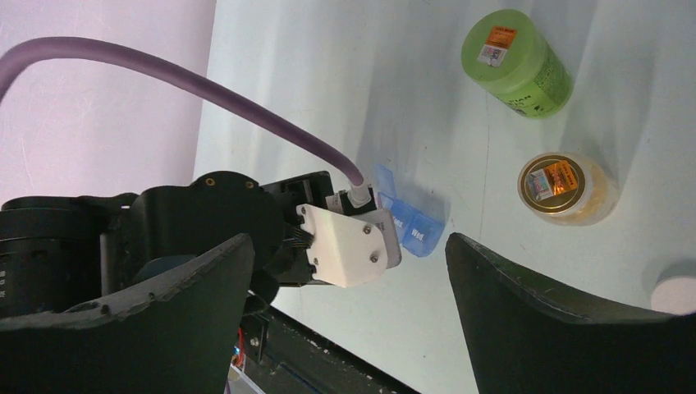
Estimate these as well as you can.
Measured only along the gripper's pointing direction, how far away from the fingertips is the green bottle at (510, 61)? 0.130 metres
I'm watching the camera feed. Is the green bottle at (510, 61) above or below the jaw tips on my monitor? Above
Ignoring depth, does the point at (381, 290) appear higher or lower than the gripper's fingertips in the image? Lower
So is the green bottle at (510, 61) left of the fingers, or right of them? Right
